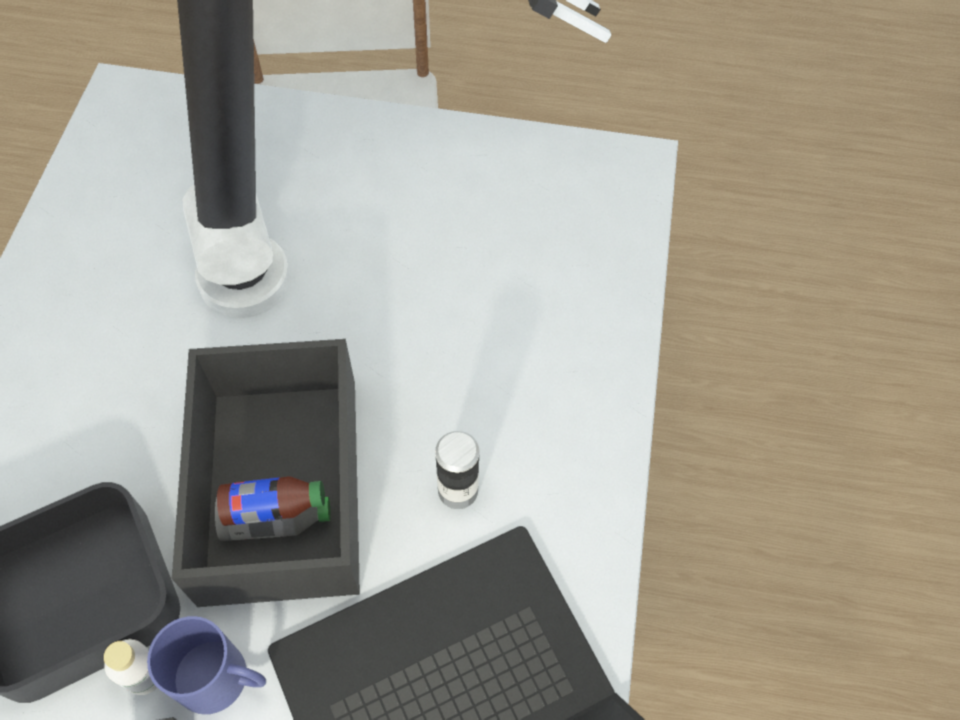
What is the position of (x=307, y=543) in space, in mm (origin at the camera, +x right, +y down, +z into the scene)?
(-220, 234, 1231)

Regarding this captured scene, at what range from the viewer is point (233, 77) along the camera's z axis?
105.8cm

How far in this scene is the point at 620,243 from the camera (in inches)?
57.98

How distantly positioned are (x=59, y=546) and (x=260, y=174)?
63.9cm

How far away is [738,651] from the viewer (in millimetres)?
2055

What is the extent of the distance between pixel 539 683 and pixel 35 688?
579mm

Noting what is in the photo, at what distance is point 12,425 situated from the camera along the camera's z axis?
1310 mm

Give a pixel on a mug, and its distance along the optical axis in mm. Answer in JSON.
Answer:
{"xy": [197, 663], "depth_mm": 1155}

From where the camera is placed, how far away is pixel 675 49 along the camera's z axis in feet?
9.634

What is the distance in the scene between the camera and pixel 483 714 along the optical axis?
3.683 ft

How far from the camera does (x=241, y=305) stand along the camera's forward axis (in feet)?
4.495

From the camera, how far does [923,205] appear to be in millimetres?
2653

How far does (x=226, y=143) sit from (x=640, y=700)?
4.723ft

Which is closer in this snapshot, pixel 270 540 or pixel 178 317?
pixel 270 540

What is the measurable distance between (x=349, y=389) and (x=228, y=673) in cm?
37.3

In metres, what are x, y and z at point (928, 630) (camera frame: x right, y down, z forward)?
(0.966, 0.582, 2.082)

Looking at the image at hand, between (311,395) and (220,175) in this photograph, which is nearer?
(220,175)

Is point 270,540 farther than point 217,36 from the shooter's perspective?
Yes
